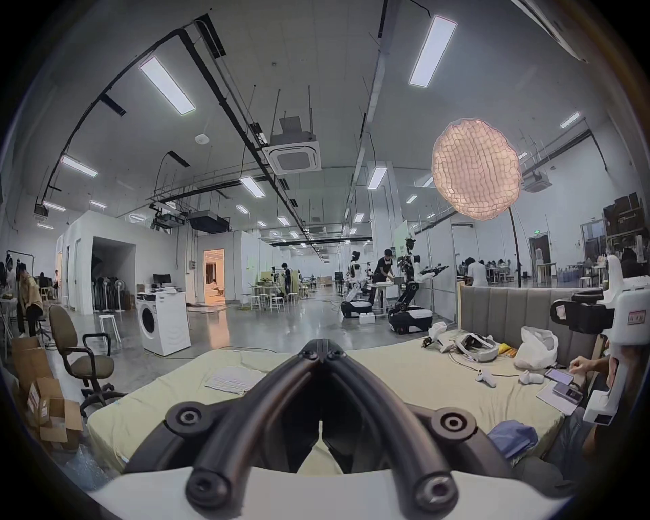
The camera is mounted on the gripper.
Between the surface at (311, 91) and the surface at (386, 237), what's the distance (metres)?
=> 5.13 m
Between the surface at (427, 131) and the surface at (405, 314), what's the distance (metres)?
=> 5.60 m
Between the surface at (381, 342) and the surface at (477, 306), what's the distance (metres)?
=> 1.74 m
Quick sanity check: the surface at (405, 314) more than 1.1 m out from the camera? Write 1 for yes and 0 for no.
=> 1
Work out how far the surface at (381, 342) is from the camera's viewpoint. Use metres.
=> 2.53 m
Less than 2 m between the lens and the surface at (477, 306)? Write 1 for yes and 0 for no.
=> 1
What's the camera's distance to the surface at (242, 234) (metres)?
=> 7.19 m
